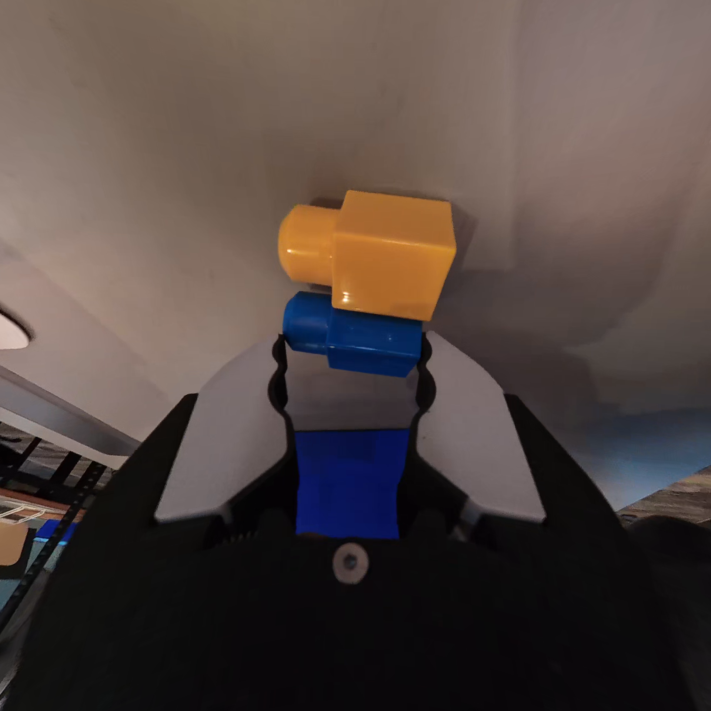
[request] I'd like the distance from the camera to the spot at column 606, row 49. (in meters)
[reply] Close to 0.07 m.
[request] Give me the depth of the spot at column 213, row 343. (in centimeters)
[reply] Its depth is about 19 cm.
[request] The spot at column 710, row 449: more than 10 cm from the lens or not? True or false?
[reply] True.
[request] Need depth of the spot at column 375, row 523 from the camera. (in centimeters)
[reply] Somewhere near 21 cm.
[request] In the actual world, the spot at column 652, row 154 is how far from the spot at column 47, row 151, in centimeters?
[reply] I get 21 cm.
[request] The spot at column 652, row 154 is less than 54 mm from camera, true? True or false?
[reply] False.
